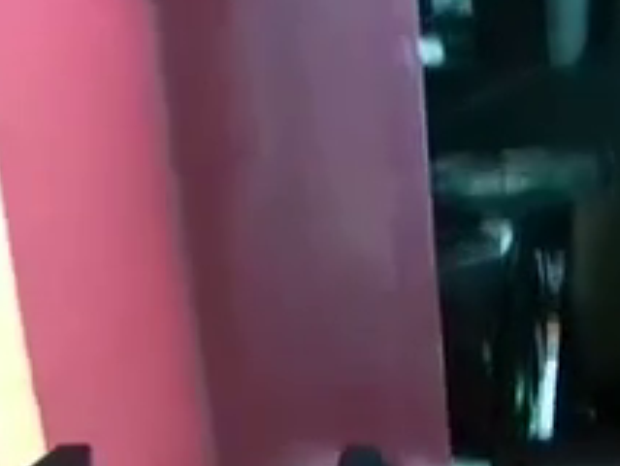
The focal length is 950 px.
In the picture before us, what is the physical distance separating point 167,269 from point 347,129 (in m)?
0.057

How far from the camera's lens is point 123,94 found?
0.221 metres

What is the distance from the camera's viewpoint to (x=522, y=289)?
26.3cm

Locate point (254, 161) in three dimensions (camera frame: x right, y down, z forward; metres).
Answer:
(-0.015, -0.018, 0.248)

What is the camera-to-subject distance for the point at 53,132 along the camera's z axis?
19.4 cm

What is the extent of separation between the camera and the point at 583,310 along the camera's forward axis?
0.821 ft

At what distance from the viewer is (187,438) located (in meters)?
0.242

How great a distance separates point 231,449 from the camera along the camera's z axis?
0.827 feet

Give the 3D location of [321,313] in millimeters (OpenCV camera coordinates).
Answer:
(2, 21, 250)

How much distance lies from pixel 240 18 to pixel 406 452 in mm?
119

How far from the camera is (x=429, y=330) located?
24.8 cm

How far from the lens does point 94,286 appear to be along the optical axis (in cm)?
20.5

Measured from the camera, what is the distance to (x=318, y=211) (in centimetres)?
24.8

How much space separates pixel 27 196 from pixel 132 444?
0.067 metres

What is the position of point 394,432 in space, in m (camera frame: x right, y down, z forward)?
(0.021, 0.052, 0.248)
